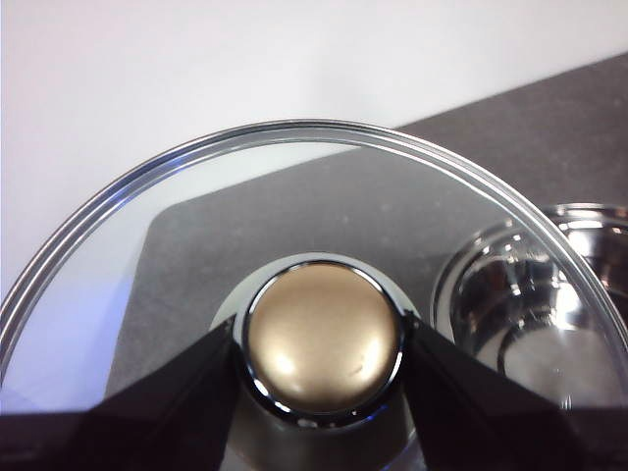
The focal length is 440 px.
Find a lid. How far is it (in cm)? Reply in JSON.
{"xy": [135, 275], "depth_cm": 74.6}
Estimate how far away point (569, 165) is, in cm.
63.9
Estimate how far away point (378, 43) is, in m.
0.71
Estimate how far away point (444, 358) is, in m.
0.10
